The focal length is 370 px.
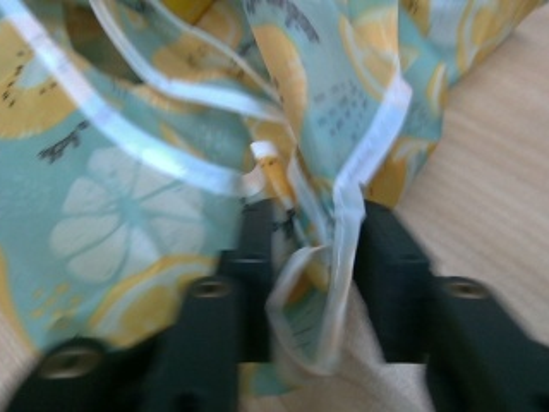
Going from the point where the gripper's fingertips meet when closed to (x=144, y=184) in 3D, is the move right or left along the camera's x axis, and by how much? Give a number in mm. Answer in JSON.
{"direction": "left", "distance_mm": 52}

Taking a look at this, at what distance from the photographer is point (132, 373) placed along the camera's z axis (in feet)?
0.208

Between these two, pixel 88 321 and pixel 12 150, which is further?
pixel 12 150

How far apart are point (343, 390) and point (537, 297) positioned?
70mm

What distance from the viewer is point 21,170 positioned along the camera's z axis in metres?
0.113

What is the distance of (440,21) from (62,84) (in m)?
0.131

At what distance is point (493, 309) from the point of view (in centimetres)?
6.1

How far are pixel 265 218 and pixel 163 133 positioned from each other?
5.9 centimetres

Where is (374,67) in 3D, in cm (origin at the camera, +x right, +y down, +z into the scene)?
(2.7, -3.7, 9.8)

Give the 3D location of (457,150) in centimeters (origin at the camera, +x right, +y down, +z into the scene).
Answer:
(7.1, -2.2, 14.2)

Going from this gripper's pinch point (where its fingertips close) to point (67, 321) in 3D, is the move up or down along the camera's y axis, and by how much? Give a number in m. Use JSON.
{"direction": "down", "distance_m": 0.023}

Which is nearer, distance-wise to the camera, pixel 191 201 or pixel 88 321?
pixel 88 321

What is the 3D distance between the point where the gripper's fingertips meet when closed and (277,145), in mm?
29

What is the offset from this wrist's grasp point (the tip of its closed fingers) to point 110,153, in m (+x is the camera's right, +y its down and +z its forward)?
(-0.064, -0.023, 0.008)

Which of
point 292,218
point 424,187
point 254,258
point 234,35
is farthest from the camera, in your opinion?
point 234,35

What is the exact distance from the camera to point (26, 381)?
5.3 cm

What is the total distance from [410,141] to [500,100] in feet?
0.235

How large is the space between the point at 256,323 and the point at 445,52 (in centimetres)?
12.7

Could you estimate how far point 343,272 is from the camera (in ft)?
0.283

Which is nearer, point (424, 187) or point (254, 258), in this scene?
point (254, 258)

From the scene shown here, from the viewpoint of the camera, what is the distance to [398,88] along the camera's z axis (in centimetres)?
9.8

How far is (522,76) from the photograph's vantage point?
155 mm

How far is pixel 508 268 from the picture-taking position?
0.404 ft

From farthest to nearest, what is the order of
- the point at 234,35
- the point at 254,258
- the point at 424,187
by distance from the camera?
the point at 234,35 → the point at 424,187 → the point at 254,258

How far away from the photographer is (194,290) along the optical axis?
6.9 cm

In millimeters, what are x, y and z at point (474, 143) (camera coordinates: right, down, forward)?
(78, -24, 143)

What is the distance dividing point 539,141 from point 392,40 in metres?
0.083
